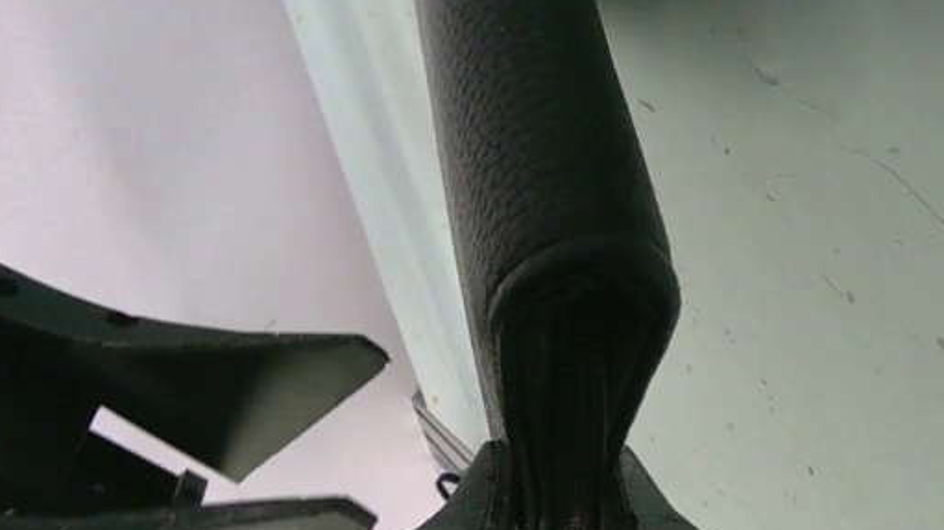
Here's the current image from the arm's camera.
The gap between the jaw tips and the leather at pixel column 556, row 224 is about 5.5 centimeters.
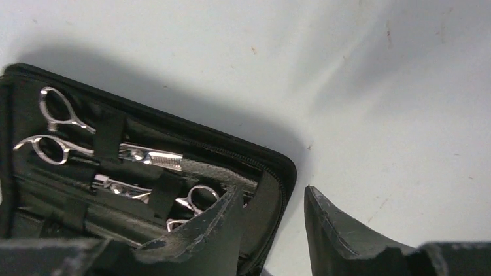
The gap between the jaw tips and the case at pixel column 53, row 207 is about 19.7 centimeters.
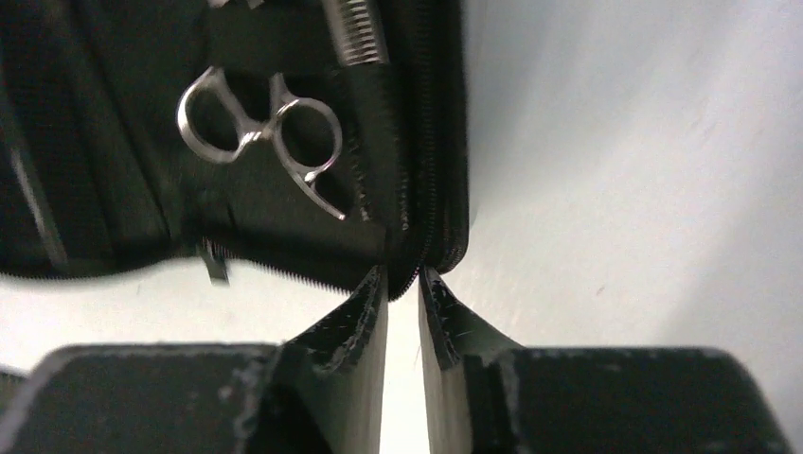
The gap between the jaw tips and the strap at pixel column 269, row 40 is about 8.9 centimeters.
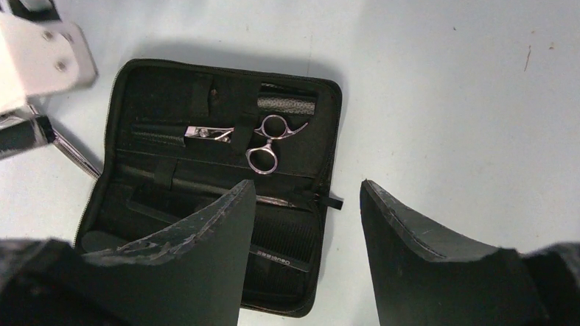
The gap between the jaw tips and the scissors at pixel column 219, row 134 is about 17.1 centimeters.
